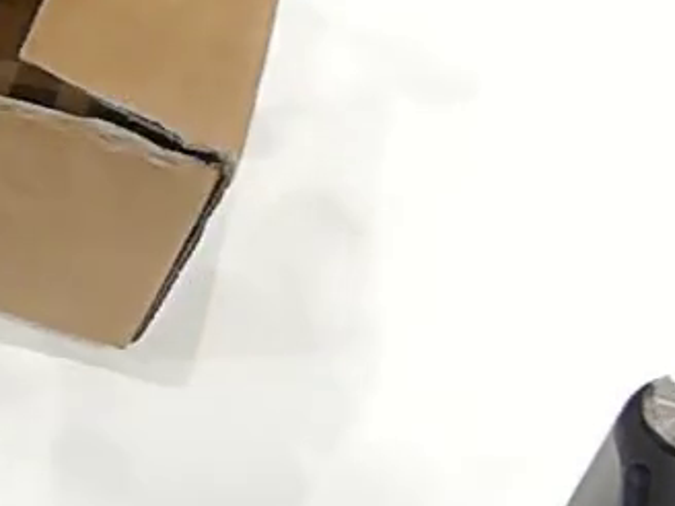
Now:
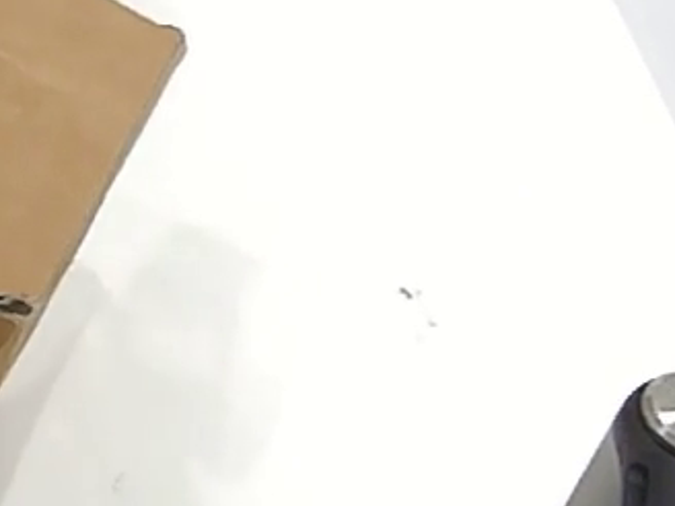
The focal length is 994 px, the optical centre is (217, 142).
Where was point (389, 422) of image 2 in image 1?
out of view
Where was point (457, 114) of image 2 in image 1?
out of view
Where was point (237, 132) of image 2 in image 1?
out of view
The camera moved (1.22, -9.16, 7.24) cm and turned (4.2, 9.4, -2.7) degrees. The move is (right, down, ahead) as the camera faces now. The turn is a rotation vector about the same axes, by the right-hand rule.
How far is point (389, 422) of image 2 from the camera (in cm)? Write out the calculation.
Match in image 1: out of view, so can't triangulate
Depth ≈ 24.7 cm
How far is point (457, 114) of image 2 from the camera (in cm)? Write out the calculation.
Match in image 1: out of view, so can't triangulate
Depth ≈ 30.8 cm
